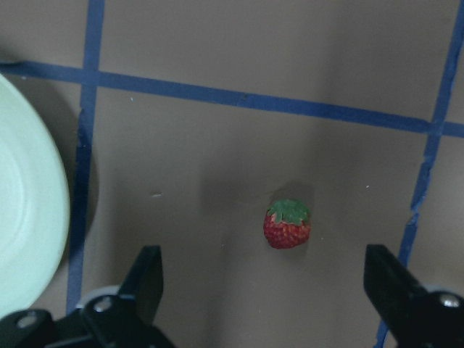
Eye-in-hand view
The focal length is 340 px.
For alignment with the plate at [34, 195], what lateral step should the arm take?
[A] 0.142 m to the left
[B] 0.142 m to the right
A
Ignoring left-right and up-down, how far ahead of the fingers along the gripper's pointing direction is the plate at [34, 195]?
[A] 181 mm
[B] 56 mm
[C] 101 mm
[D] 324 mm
B
